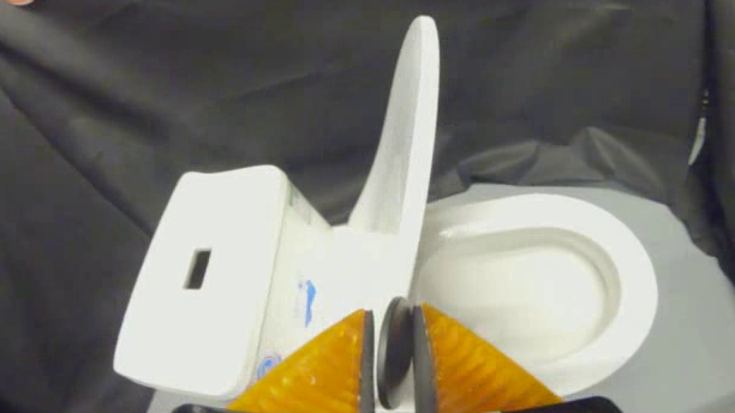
**Estimate the camera's range to point [658, 63]. (in inches)**
27.5

**Depth reading at point [127, 111], in inches?**
39.4

**distance from point [127, 257] to point [211, 13], in inches?**
38.1

